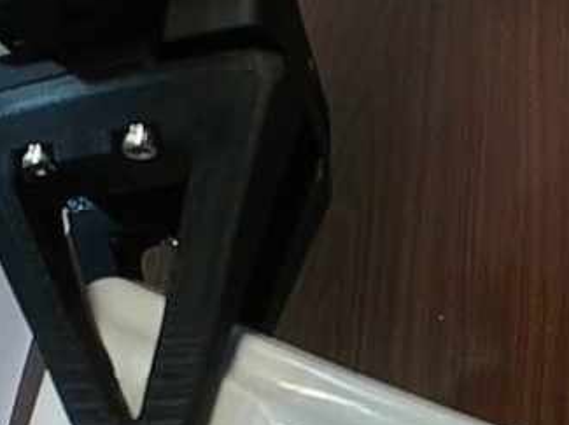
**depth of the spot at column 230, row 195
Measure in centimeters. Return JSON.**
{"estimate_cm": 9.6}

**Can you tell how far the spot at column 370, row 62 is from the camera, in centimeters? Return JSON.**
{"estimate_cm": 47.2}

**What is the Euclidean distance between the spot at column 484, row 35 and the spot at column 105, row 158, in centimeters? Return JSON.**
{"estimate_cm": 37.0}

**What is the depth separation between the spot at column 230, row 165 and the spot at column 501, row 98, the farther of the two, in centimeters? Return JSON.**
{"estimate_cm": 26.7}

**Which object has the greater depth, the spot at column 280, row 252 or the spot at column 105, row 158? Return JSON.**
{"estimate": "spot at column 280, row 252"}

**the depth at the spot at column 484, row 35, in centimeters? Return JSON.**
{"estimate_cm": 40.5}

